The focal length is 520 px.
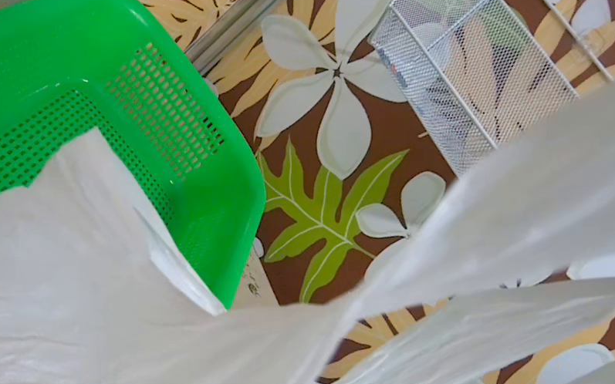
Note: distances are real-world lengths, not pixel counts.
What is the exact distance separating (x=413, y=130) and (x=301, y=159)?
0.15 metres

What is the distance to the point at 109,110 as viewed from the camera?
22.10 inches

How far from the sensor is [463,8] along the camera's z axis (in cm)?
68.6

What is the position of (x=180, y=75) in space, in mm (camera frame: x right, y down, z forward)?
(-140, -117, 566)

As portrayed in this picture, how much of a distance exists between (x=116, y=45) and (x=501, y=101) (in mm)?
438

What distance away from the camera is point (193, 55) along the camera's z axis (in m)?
0.84

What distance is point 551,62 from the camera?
66.6 centimetres

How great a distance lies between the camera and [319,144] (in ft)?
2.54

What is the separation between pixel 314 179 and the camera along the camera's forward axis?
77.1 centimetres

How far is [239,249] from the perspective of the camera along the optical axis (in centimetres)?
46.8

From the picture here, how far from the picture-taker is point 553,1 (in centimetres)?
67.4

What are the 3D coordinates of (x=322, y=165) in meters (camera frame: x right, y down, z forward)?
(0.012, -0.031, 0.769)

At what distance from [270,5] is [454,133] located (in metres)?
0.36

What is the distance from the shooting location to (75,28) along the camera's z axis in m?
0.46

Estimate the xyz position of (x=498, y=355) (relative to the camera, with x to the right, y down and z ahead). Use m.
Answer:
(0.041, 0.035, 0.125)
